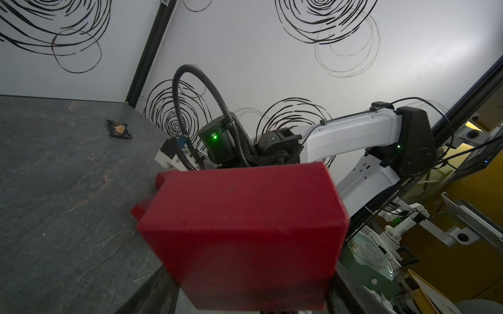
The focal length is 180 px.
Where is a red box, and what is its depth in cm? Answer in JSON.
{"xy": [243, 231], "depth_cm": 6.3}
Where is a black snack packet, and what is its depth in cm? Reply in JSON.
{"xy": [118, 127], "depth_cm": 51.4}
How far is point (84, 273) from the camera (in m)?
0.240
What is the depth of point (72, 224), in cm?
27.7
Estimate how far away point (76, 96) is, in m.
0.555
